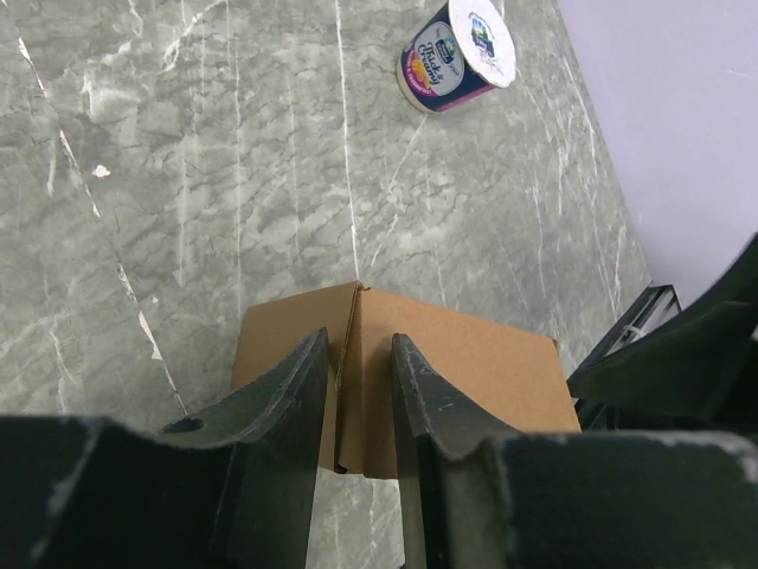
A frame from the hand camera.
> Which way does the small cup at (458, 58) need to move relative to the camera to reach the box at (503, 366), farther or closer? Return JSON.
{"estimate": "closer"}
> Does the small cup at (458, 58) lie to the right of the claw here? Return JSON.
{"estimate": true}
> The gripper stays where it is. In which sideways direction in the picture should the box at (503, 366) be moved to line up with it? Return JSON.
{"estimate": "left"}
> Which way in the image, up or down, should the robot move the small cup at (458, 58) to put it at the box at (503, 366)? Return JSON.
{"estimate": "down"}
